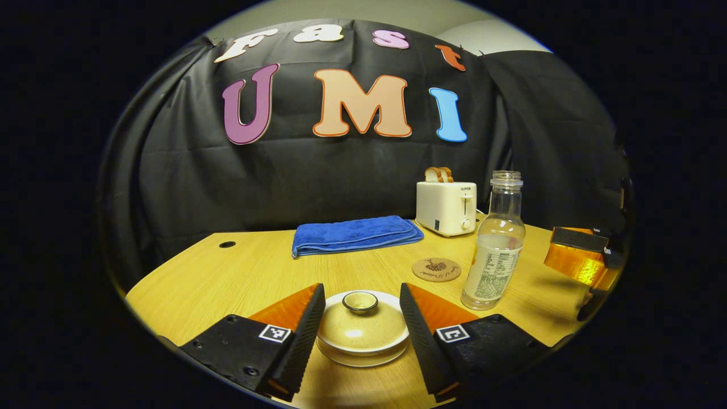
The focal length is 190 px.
Camera-to-round cork coaster at pixel (436, 269) range? Tell me briefly.
Answer:
Estimated at 287mm.
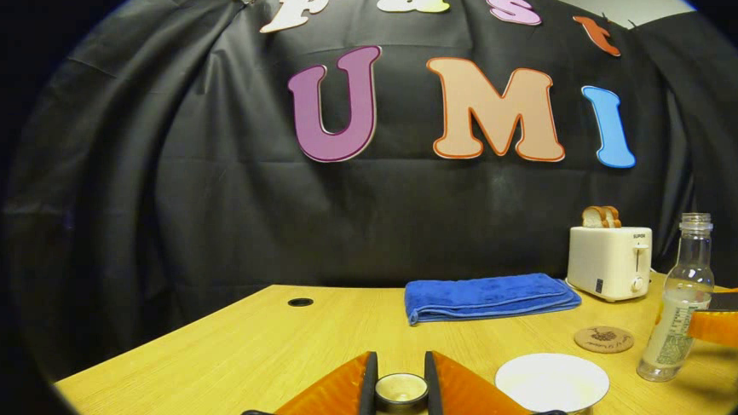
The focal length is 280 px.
Camera-to-spot at (525, 277) range? Tell me briefly.
Answer:
Estimated at 534mm.
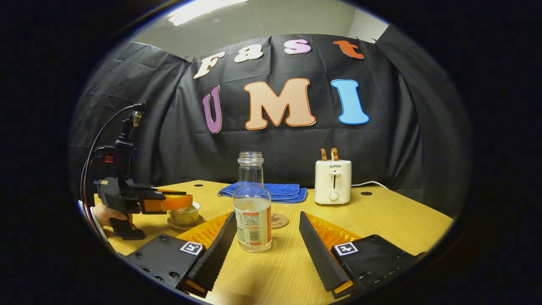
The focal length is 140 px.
Camera-to-teacup at pixel (184, 217) range? Tell me briefly.
Answer:
Estimated at 222mm.
